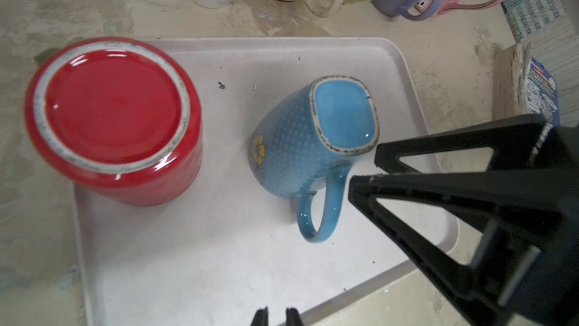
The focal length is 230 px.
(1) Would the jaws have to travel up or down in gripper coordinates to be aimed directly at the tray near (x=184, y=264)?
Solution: In gripper coordinates, the vertical direction toward the tray near (x=184, y=264) is down.
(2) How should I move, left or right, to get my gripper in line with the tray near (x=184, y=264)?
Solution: Going by the photo, left.
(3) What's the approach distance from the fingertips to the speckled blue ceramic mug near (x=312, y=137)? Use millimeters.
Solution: I'd say 71 millimeters.
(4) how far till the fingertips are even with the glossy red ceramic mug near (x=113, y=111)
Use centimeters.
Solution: About 4.8 centimeters along the axis.
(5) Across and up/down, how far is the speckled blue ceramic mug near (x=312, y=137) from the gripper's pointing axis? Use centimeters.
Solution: It's 2.0 centimeters right and 4.0 centimeters up in the gripper's frame.
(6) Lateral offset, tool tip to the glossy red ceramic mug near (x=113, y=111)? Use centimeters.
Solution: About 8.0 centimeters left.
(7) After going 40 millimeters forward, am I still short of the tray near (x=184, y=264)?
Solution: Yes.
